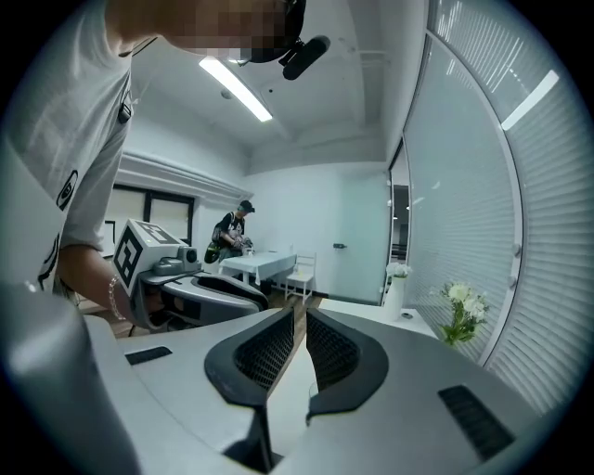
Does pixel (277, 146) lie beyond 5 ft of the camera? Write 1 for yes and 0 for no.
1

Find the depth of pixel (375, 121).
6.7 ft

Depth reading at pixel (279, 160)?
9.2 ft

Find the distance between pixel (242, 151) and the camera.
9.7 ft

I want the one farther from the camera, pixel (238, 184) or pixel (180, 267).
Pixel (238, 184)

